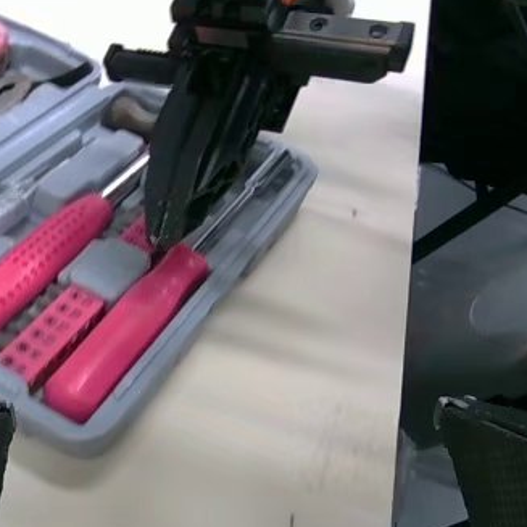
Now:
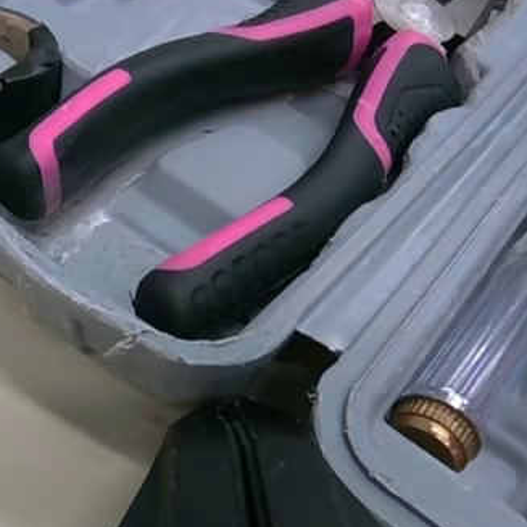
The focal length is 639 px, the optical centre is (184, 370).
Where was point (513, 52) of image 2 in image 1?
[15, 123]
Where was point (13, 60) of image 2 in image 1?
out of view
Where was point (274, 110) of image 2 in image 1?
out of view
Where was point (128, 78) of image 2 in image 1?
out of view
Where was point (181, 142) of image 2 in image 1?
out of view
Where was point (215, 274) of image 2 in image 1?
out of view
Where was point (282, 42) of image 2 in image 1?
out of view
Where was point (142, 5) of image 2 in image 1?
out of view
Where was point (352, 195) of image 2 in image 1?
out of view
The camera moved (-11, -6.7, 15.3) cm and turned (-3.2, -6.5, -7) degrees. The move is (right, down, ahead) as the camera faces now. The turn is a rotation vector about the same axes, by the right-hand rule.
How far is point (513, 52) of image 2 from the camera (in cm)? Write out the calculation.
In image 1: (15, 123)
Lens distortion: small
With the camera's turn undone = (15, 123) rotated by (3.2, 6.5, 7) degrees = (121, 72)
Disparity in x = 121 - 513 = -392 px
Pixels from centre = 121 - 184 = -63 px
Depth = (focal length * move right - pixels from centre * move ahead) / disparity = (639 * (-11) - (-63) * 15.3) / (-392) = (-7029 - (-963.9)) / (-392) = -6065.1 / (-392) = 15.5 cm
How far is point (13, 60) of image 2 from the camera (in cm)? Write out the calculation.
In image 1: out of view, so can't triangulate
Depth by eye ~ 13.6 cm
